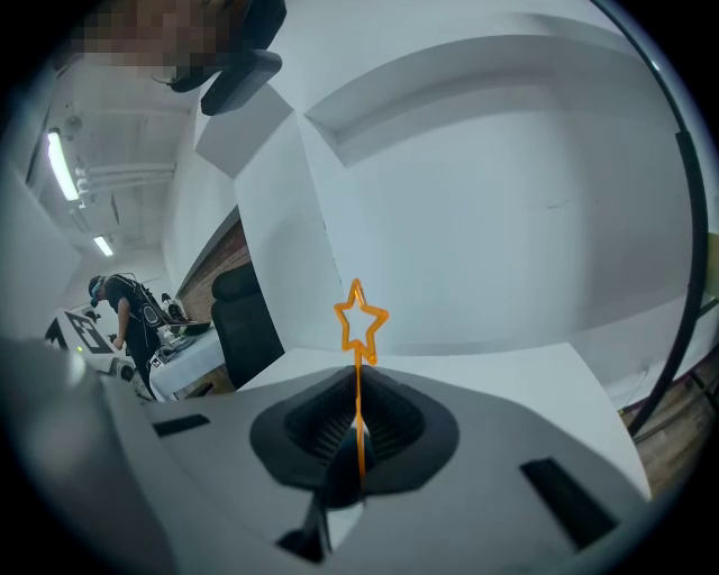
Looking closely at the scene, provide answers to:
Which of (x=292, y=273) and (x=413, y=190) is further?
(x=292, y=273)

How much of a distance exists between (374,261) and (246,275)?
2.041ft

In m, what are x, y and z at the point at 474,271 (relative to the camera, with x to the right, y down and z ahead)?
(0.318, -0.042, 0.408)

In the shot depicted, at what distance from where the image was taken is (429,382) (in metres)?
0.28

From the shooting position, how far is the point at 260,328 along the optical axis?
0.72 metres

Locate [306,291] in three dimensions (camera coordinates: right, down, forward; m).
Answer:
(-0.151, 0.014, 0.484)

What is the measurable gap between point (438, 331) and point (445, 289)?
0.14 metres

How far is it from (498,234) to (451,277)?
0.17 m

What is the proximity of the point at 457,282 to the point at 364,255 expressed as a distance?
0.938 ft

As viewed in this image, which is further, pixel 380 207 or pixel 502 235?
pixel 380 207

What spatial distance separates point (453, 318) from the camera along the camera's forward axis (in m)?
0.47

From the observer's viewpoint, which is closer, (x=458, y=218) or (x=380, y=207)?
(x=458, y=218)

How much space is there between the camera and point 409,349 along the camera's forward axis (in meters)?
0.57

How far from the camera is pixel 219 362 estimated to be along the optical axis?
2.766ft

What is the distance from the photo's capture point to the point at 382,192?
0.46 metres

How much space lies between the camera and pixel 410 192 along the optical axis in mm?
425

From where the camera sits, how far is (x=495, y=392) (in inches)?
8.25
